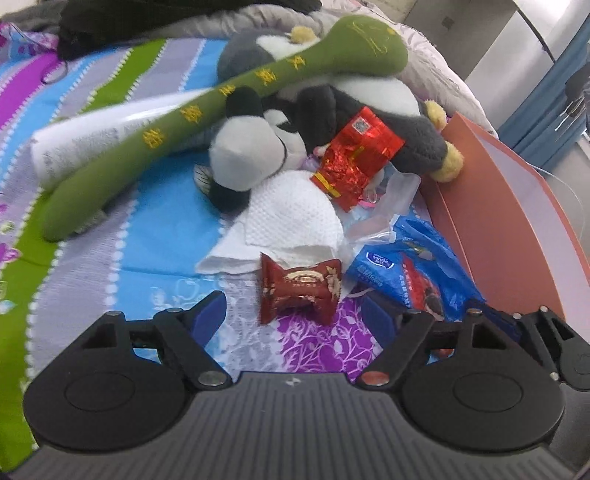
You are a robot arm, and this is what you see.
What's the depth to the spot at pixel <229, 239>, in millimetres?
The spot at pixel <229, 239> sits 205 millimetres from the camera.

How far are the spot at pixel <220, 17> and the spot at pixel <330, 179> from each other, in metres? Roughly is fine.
The Euclidean distance from the spot at pixel <220, 17> to the spot at pixel <330, 179> measures 0.38 metres.

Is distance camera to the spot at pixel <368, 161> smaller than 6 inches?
no

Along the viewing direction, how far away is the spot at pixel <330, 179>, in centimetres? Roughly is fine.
The spot at pixel <330, 179> is at a depth of 25 centimetres.

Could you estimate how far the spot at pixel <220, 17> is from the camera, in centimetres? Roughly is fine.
From the lens, the spot at pixel <220, 17> is about 36 centimetres away.

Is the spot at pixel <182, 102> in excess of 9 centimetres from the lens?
yes

